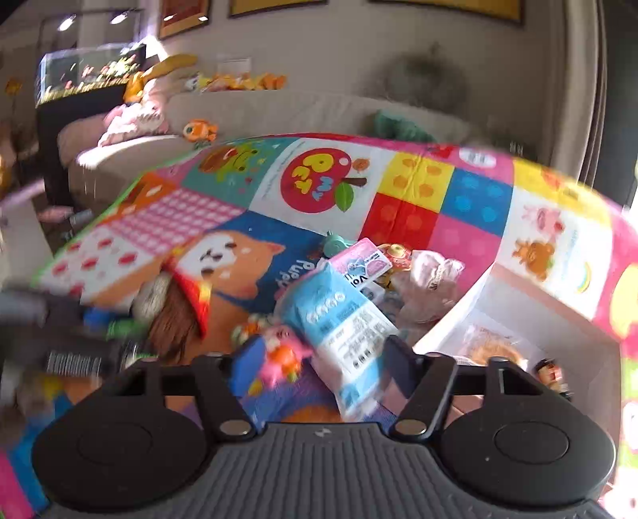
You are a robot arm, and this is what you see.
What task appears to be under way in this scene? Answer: Possibly sorting small toys and packets
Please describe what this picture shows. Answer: A black gripper is positioned before a colourful patterned mat or cloth holding small toys, plastic packets and an open white box, with a pale sofa in the background.
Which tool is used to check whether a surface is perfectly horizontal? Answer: A spirit level
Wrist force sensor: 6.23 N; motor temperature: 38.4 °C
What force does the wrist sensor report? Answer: The wrist sensor reports a force of 6.23 N.
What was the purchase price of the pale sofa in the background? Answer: Cannot be determined from the photo
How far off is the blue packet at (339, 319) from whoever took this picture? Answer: The distance from the camera to the blue packet at (339, 319) is 22.6 cm.
